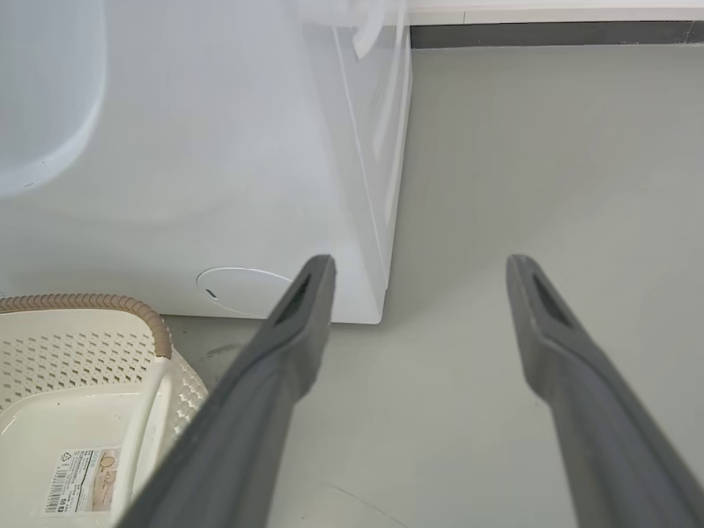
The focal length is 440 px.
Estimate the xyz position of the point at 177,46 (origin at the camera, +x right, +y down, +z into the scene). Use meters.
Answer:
(-0.084, -0.105, 0.216)

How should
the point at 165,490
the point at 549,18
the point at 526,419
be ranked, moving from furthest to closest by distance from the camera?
1. the point at 549,18
2. the point at 526,419
3. the point at 165,490

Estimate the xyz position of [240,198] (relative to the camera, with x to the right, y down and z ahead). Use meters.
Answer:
(-0.076, -0.045, 0.310)

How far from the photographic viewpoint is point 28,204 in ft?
1.169

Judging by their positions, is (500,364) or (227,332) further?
(227,332)

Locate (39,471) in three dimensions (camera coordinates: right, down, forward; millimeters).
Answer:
(-306, 204, 470)

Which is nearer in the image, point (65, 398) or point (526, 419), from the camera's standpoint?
point (526, 419)

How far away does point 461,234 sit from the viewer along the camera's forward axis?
1.794ft

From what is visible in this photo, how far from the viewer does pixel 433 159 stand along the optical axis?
2.071 ft

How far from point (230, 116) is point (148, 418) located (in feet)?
0.688

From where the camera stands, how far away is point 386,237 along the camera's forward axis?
47.1 cm

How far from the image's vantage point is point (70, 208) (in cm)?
35.2

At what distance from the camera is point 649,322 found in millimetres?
435

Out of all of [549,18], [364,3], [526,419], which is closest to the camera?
[364,3]

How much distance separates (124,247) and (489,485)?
1.242 feet

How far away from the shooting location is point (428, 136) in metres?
0.660

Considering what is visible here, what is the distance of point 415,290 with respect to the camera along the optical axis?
513 millimetres

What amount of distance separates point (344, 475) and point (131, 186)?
30.6cm

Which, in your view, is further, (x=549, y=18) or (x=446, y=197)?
(x=549, y=18)

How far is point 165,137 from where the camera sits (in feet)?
0.888

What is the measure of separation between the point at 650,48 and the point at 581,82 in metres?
0.169

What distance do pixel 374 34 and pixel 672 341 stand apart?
430 mm

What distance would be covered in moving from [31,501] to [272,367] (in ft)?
1.692
